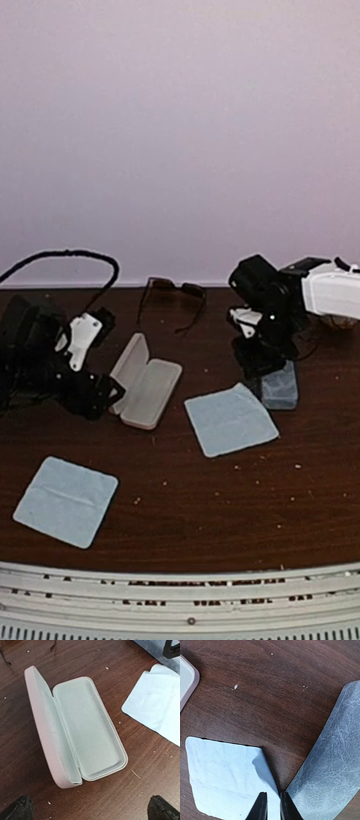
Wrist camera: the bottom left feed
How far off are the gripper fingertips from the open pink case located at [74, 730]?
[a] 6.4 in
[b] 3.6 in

[a] 6.4 in

